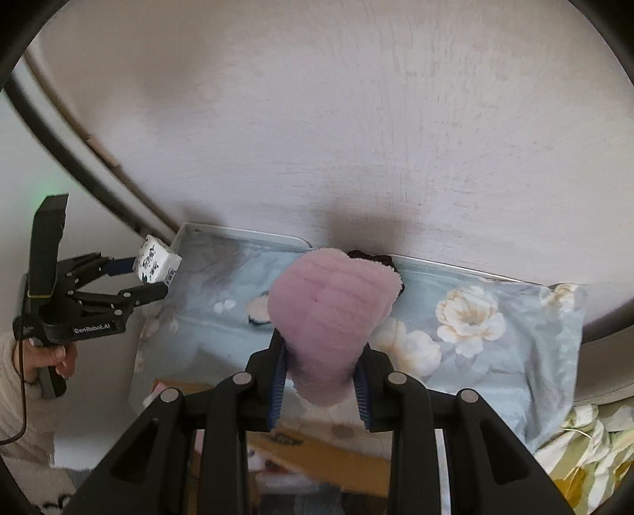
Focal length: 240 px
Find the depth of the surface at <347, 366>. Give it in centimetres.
Approximately 8.9 centimetres.

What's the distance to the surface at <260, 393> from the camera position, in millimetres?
Approximately 69 millimetres.

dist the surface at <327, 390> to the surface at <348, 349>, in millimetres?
Approximately 33 millimetres.

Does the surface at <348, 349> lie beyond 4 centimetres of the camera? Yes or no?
Yes.

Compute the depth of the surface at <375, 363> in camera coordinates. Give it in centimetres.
Approximately 8.4 centimetres.

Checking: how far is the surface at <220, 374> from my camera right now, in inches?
Approximately 11.8 inches.

